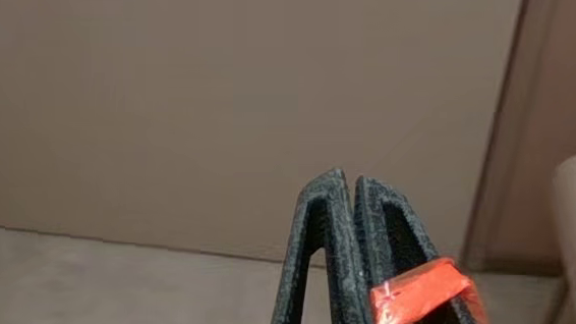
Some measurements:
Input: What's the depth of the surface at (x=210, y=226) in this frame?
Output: 124.6 cm.
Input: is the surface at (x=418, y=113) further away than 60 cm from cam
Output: Yes.
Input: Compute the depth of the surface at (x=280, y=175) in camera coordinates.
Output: 114.7 cm.
